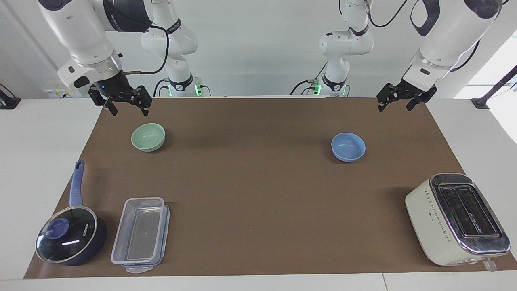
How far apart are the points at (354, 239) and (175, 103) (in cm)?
97.2
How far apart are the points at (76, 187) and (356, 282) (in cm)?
96.9
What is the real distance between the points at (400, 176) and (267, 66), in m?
1.218
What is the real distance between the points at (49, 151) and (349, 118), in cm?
131.9
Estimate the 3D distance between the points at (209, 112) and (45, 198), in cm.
70.7
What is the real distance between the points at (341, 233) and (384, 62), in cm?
150.3
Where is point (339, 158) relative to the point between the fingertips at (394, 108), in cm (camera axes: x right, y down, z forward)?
-8.8, 16.9, 25.7
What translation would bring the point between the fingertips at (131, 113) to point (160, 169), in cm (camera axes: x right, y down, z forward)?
-1.6, 19.1, 26.2
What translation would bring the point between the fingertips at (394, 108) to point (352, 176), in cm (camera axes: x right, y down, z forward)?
-4.5, 23.8, 22.0
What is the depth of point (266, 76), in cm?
192.8
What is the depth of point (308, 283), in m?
0.773
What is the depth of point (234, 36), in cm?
163.9
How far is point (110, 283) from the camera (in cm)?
76.3
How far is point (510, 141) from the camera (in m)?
1.135
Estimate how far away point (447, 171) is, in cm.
102.7
